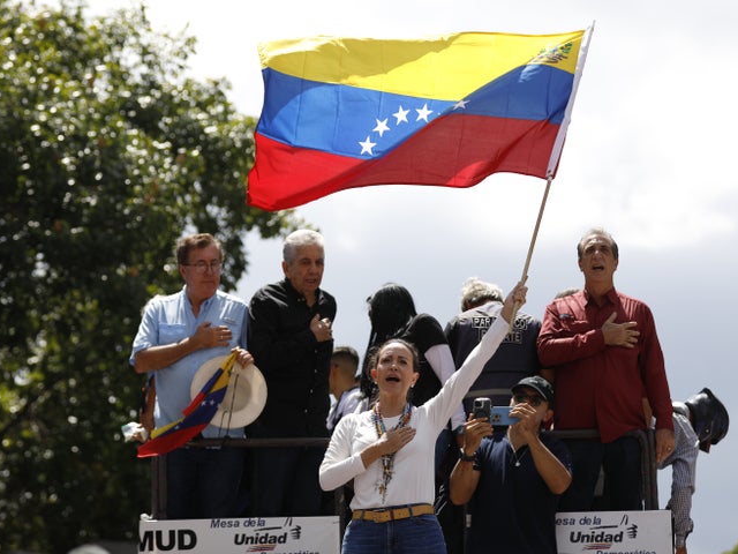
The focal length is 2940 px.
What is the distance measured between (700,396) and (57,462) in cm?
2959

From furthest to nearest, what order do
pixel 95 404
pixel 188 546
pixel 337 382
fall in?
pixel 95 404, pixel 337 382, pixel 188 546

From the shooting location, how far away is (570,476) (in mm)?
17382

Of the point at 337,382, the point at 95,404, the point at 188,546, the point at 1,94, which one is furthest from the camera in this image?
the point at 95,404

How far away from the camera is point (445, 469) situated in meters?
18.7

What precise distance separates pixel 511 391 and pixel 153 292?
2603cm

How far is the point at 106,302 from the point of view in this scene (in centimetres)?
4220

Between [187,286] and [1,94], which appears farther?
[1,94]

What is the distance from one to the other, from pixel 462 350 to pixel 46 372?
3132 cm

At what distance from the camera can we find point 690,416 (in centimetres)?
2065

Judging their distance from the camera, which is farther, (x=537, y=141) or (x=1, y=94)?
(x=1, y=94)

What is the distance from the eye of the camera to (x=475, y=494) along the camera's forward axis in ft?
58.2

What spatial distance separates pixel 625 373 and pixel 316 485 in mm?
2081

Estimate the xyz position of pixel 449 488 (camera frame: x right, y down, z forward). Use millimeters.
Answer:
(495, 1307, 18159)

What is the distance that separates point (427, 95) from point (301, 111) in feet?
2.85

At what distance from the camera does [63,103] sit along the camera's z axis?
41413 millimetres

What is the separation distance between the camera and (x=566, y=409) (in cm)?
1870

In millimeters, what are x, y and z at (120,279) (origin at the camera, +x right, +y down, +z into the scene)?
(-3530, 41, 41730)

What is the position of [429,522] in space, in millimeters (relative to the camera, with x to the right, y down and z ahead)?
(331, 1340, 16080)

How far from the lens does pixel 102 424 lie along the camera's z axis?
48.0 meters

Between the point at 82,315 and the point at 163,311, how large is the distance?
2696 centimetres

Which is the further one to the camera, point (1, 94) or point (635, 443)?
point (1, 94)

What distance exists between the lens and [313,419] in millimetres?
18748
